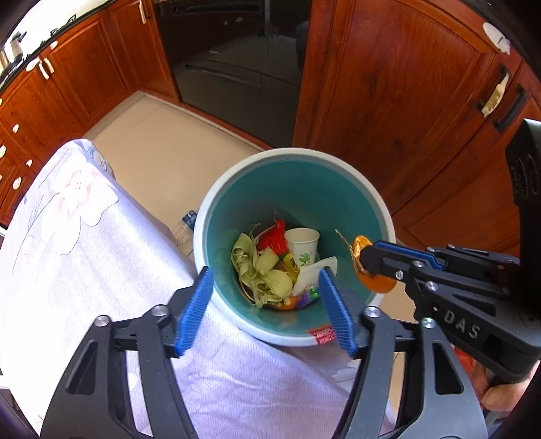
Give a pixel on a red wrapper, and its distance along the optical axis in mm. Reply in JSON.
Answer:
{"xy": [276, 236], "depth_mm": 405}

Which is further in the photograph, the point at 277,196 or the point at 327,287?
the point at 277,196

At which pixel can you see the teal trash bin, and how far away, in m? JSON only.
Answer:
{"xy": [294, 169], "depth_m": 0.280}

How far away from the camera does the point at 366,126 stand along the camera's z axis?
0.380 metres

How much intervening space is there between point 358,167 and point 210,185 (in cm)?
51.7

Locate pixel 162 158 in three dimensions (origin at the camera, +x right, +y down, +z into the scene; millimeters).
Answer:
(-447, -268, 808)

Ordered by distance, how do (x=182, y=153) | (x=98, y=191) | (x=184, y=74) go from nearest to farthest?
(x=98, y=191), (x=184, y=74), (x=182, y=153)

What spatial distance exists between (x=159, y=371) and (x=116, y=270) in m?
0.146

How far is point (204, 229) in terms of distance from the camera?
219 mm

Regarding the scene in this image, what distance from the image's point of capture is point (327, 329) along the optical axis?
0.608 feet

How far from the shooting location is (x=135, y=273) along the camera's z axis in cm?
14.8

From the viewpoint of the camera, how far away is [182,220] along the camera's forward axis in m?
0.672

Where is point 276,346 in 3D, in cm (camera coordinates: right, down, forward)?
(1.2, 12.6, 17.8)

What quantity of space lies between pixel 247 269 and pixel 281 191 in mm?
143

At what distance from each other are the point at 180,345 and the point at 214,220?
7.72 inches

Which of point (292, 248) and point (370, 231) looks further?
point (292, 248)

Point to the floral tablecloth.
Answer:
(68, 243)

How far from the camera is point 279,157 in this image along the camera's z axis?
26.0 cm

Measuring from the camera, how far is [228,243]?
0.341 m

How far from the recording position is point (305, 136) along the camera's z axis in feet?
1.731

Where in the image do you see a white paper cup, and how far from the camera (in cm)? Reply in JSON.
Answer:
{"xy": [303, 241], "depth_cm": 38.4}
